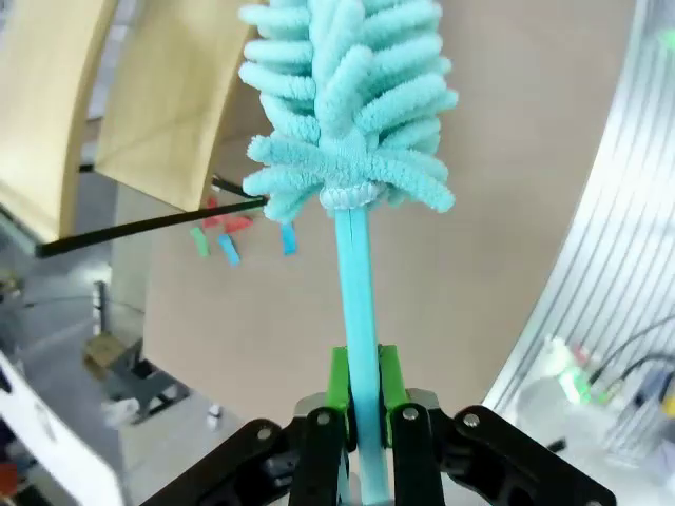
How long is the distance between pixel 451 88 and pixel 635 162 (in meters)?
0.360

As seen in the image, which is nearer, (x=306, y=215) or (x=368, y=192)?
(x=368, y=192)

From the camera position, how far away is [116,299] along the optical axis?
1.975 meters

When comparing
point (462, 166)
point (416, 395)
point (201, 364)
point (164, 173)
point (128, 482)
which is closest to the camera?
point (416, 395)

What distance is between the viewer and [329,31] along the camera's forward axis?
8.7 centimetres

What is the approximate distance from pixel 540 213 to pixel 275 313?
40.5 cm

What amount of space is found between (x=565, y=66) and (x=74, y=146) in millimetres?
524

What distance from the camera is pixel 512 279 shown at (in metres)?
0.465

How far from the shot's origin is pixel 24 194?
22.8cm

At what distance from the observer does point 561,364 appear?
1.915ft

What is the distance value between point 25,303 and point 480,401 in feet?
11.267

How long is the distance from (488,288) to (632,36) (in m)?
0.525

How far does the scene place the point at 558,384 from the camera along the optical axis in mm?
568

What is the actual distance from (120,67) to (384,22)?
455mm

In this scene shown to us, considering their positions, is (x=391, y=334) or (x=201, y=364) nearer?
(x=391, y=334)

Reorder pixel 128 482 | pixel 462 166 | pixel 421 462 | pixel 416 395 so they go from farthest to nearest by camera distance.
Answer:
pixel 128 482
pixel 462 166
pixel 416 395
pixel 421 462

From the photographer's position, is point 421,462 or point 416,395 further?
point 416,395

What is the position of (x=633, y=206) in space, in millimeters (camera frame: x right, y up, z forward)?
(491, 90, 506)

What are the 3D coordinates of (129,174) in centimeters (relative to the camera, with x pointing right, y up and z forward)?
(-25.9, 10.4, 41.2)

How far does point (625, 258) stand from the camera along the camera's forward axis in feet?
1.732

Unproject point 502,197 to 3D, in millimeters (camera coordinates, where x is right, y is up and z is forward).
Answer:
(202, 77, 446)

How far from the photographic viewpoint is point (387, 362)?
5.01 inches

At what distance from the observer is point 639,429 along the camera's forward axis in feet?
1.853
